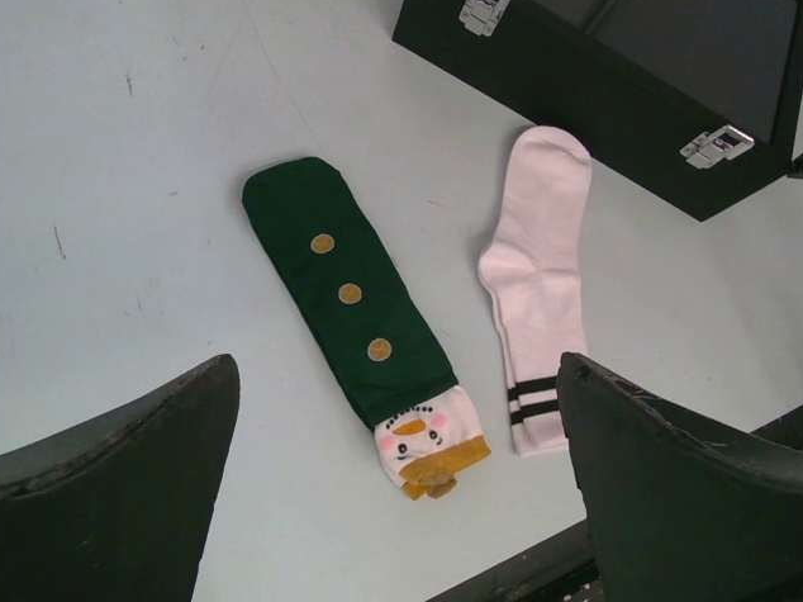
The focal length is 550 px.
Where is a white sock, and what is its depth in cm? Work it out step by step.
Location: (528, 262)
Edges: (528, 454), (537, 127)
Span in pixels = sqrt((537 - 528)^2 + (454 - 127)^2) = 327 px
Actual span: about 28.8 cm
Distance = focal length * actual span / span in pixels = 550 * 28.8 / 327 = 48.4 cm
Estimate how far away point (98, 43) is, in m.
0.425
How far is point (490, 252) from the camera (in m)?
0.443
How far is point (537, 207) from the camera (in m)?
0.480
